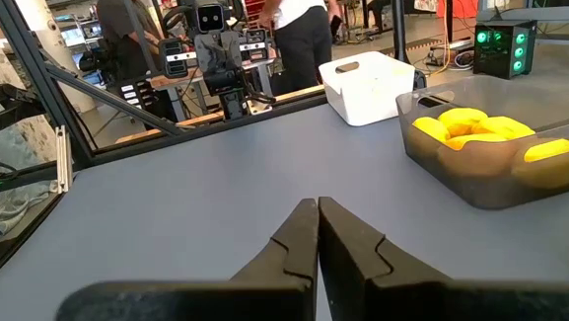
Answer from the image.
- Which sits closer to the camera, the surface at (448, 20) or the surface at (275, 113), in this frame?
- Looks like the surface at (275, 113).
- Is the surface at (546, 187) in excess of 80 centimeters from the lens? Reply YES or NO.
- NO
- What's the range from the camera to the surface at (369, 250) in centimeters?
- Maybe 6.8 centimeters.
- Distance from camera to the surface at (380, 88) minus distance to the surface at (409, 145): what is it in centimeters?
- 12.7 centimeters farther.
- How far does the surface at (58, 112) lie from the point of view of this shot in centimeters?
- The camera is 68.9 centimeters from the surface at (58, 112).
